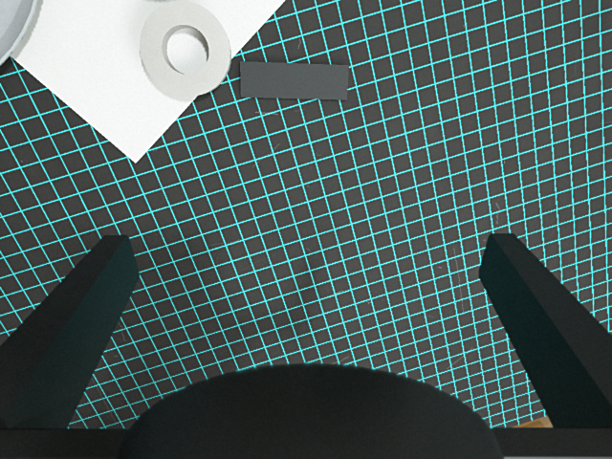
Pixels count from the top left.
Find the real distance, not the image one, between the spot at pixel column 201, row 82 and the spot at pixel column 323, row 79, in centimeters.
9.2
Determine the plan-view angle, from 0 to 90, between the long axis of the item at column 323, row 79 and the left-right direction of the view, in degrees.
2
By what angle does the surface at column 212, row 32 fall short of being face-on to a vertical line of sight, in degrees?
0
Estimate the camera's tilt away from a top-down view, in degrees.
20
